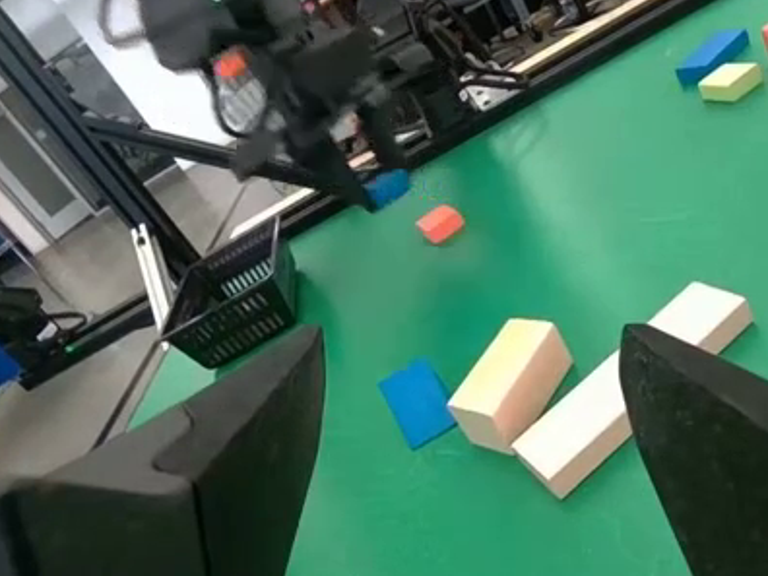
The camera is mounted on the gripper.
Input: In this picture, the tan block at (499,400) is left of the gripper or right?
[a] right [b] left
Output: [a] right
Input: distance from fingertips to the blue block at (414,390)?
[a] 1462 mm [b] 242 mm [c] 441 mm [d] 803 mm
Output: [b] 242 mm
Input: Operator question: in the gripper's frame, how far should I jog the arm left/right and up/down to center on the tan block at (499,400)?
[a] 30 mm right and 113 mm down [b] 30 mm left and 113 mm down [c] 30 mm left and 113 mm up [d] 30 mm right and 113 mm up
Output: [a] 30 mm right and 113 mm down
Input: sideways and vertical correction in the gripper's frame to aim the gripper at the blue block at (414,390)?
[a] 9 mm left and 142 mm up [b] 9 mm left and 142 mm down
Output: [b] 9 mm left and 142 mm down
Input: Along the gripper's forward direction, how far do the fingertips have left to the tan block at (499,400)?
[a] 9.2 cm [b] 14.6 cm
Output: [b] 14.6 cm
